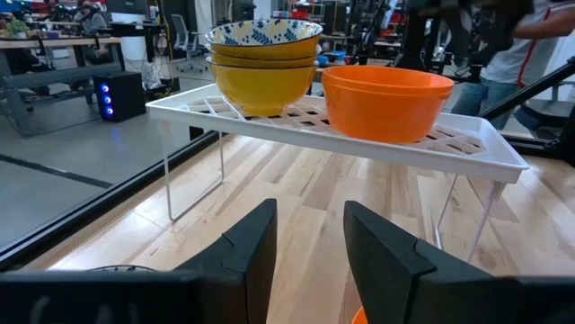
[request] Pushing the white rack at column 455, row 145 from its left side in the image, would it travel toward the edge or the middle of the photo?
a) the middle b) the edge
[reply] b)
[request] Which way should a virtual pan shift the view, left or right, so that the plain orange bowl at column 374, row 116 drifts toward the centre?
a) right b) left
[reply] a)
